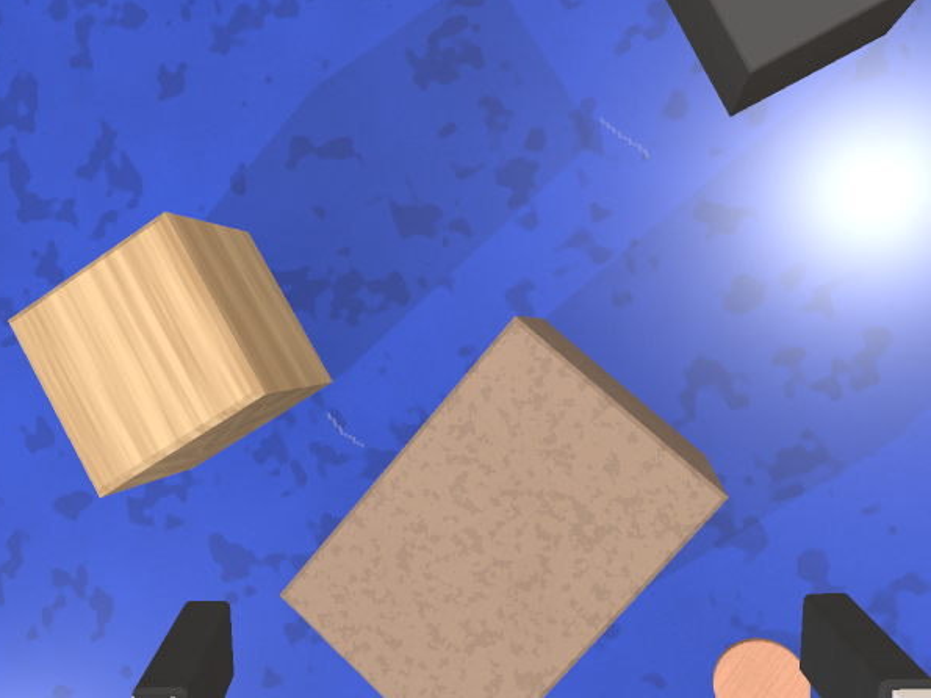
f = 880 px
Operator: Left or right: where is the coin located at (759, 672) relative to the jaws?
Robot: right
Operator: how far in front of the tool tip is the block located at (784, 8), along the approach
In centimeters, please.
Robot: 4.2 centimeters
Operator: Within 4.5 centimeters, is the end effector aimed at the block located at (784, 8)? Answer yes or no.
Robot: no
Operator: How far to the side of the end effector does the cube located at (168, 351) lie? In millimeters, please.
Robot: left: 61 millimeters
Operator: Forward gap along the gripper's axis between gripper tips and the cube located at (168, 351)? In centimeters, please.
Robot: 4.9 centimeters
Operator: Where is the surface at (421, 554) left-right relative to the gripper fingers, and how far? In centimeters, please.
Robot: left: 1.3 centimeters
